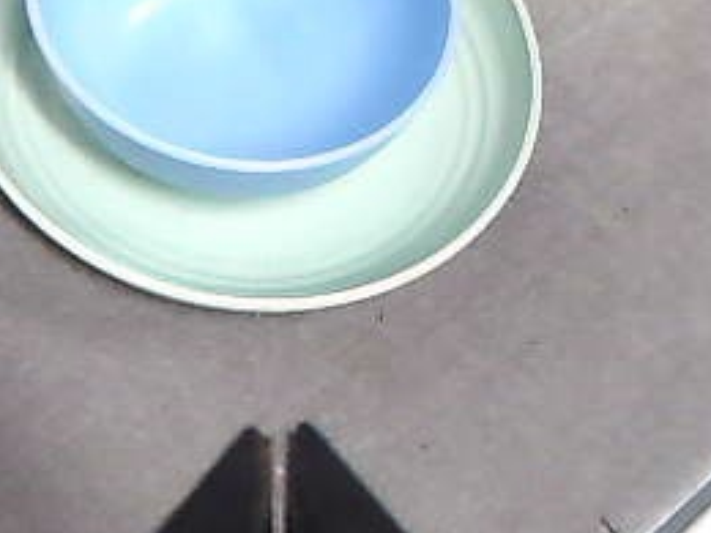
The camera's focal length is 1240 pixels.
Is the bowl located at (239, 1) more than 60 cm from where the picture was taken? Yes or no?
no
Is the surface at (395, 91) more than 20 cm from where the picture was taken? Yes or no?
yes
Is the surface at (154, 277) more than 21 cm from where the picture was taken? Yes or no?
yes
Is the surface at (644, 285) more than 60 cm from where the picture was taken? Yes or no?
no
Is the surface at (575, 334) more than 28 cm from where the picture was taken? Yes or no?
yes
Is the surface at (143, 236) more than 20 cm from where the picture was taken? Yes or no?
yes
